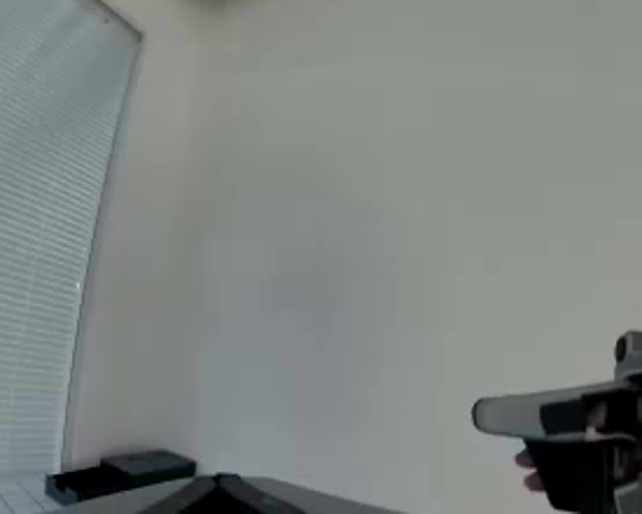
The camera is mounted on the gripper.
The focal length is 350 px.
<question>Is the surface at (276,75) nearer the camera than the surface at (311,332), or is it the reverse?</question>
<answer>The surface at (311,332)</answer>
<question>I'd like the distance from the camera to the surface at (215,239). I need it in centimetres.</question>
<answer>Roughly 108.5 centimeters</answer>
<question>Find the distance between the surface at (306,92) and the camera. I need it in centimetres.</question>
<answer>Roughly 114.4 centimeters</answer>
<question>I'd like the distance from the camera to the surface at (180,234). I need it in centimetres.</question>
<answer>Roughly 115.3 centimeters</answer>
